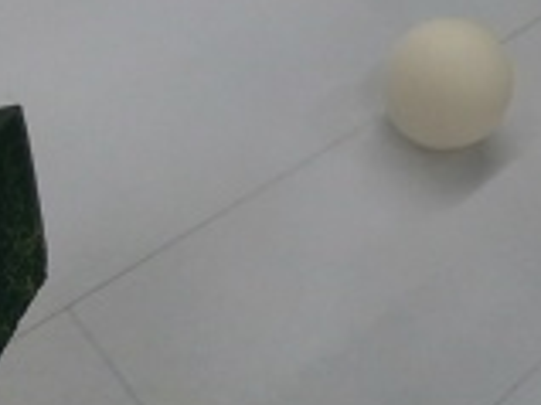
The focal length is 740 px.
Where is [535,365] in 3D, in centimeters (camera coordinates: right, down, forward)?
(6.9, 4.2, 18.8)

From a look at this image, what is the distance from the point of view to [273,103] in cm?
25.0

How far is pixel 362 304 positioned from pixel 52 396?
8.2cm

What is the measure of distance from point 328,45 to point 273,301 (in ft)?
0.362

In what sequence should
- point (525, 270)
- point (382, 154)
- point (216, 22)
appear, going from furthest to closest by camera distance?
point (216, 22), point (382, 154), point (525, 270)

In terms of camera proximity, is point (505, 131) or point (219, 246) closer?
point (219, 246)

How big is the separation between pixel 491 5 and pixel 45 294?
19.9 centimetres

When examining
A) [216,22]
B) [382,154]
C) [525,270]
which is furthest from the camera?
[216,22]

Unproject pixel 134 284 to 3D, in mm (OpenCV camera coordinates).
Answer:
(-37, 22, 203)

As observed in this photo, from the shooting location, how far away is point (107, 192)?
0.736ft

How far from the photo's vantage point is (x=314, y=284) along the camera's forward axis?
0.204m

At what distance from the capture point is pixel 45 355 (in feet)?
0.621

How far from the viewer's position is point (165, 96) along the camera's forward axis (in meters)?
0.251

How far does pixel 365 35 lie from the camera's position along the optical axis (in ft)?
0.897

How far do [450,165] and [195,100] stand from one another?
8.7cm

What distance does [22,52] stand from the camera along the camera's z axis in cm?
26.5

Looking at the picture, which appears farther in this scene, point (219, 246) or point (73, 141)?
point (73, 141)

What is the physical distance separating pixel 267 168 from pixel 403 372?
7.8 cm

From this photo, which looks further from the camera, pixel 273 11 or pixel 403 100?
pixel 273 11

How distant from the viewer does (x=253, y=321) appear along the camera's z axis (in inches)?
7.73

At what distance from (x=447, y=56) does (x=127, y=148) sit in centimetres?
10.2

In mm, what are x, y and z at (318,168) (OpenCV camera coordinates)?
(15, -11, 231)

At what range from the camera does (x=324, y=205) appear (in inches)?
8.71
